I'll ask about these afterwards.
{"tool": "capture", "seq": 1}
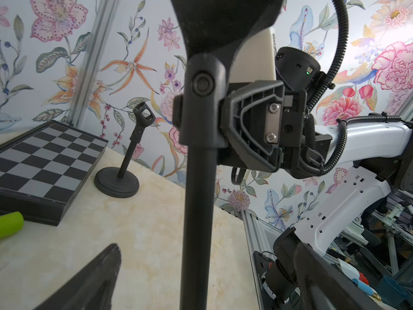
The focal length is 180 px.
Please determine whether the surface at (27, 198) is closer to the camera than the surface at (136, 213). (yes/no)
yes
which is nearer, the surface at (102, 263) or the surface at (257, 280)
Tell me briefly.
The surface at (102, 263) is nearer.
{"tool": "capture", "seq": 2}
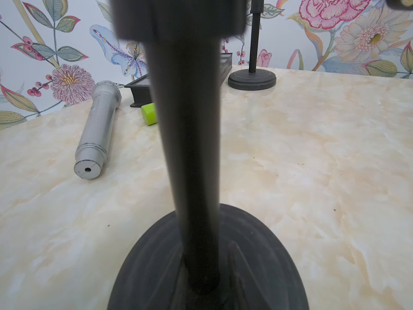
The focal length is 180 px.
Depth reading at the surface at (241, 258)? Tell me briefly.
81 mm.
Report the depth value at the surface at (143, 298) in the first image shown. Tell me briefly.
298 mm from the camera.
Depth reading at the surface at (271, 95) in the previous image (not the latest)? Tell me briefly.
That's 118 mm.
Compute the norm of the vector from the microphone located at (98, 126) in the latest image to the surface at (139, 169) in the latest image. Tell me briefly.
Around 90 mm, point to point.
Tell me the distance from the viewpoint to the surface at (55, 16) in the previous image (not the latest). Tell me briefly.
That's 474 mm.
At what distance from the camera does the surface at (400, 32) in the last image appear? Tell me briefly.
I'd say 413 mm.
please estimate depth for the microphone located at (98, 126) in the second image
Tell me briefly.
Looks like 246 mm.
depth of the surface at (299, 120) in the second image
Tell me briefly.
The camera is 280 mm from the surface at (299, 120) in the second image.
